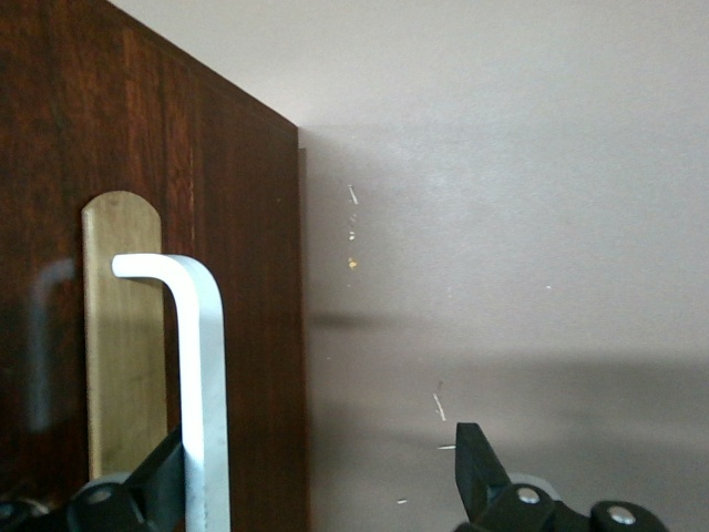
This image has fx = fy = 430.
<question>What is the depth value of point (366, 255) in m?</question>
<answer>0.273 m</answer>
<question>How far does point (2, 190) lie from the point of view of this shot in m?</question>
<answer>0.109 m</answer>
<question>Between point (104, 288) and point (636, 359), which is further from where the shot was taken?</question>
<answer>point (636, 359)</answer>
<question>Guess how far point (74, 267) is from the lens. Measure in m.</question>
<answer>0.127 m</answer>
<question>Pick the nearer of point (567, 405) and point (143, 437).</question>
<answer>point (143, 437)</answer>
